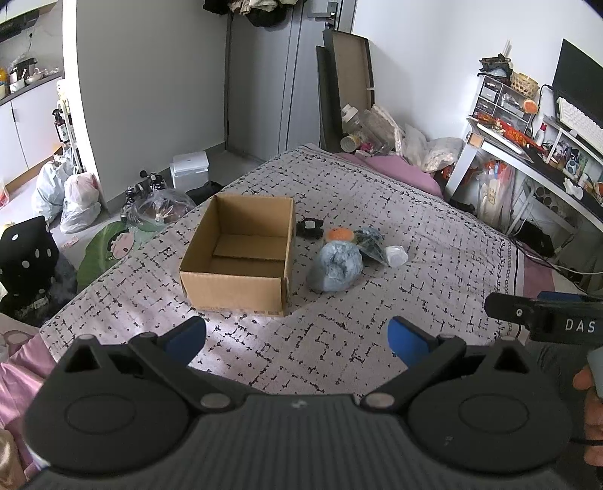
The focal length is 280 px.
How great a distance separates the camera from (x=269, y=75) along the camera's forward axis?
1320 millimetres

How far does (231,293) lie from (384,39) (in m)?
1.196

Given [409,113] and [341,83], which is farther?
[409,113]

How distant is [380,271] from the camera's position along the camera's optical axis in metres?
0.512

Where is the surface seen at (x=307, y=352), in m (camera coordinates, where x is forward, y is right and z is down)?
(0.387, 0.014, 0.146)

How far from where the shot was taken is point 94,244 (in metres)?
1.073

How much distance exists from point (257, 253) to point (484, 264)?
0.517m

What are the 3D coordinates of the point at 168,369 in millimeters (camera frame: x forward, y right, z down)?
(69, -37, 34)

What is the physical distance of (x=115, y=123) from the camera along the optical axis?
3.403 ft

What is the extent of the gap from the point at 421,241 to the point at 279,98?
120.1cm

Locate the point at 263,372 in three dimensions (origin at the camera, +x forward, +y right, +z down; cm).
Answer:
(36.4, -4.8, 16.9)

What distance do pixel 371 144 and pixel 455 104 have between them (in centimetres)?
42.8

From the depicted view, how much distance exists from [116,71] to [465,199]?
171.6 centimetres

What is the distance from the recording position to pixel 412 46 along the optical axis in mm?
863

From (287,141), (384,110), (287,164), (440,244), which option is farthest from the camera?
(287,141)

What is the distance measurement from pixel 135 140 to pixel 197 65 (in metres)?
0.544

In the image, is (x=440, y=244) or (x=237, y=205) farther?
(x=440, y=244)

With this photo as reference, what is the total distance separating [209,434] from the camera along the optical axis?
0.046m

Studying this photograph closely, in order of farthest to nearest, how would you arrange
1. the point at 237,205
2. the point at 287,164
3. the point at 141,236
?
the point at 141,236, the point at 287,164, the point at 237,205

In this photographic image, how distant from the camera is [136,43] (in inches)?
34.07

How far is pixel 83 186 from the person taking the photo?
1.055 meters

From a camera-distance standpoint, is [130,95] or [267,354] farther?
[130,95]

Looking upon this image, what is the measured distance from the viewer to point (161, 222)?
1173 mm
